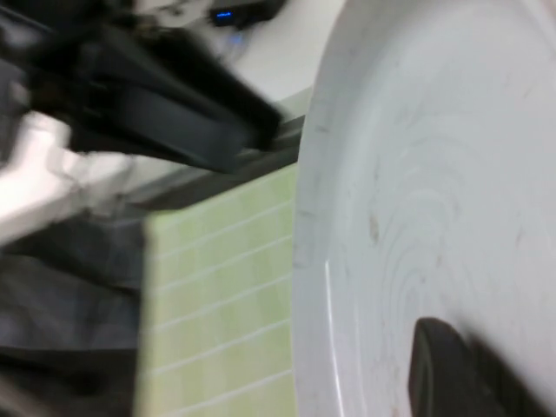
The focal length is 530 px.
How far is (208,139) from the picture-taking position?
230 millimetres

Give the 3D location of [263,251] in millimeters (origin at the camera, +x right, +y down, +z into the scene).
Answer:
(-13, 32, 538)

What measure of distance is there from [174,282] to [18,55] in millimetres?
355

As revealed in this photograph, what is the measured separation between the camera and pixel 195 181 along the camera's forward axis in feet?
2.14

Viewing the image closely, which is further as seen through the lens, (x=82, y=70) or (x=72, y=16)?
(x=72, y=16)

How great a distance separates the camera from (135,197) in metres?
0.66

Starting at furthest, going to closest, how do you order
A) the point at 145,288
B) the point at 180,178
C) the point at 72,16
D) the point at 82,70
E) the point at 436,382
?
the point at 180,178 > the point at 145,288 > the point at 72,16 > the point at 82,70 > the point at 436,382

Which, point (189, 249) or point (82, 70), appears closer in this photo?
point (82, 70)

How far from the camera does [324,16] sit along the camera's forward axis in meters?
0.73

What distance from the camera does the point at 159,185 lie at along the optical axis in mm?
664

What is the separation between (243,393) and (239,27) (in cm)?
54.7

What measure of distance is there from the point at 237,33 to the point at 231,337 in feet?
1.60

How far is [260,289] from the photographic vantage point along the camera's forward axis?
0.51 m

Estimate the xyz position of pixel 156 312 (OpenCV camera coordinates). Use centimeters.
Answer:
(-11.9, 9.2, 52.6)

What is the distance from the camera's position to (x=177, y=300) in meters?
0.53

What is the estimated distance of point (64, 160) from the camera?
2.449 ft

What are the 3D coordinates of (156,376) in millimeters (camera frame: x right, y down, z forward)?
(-107, 140, 475)

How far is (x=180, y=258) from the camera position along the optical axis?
0.57m

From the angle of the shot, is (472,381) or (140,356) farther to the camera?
(140,356)

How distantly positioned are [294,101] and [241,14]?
8.60 inches

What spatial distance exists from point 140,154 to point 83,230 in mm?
451

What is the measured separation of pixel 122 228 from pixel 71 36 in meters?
0.43

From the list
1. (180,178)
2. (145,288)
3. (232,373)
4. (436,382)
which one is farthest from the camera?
(180,178)
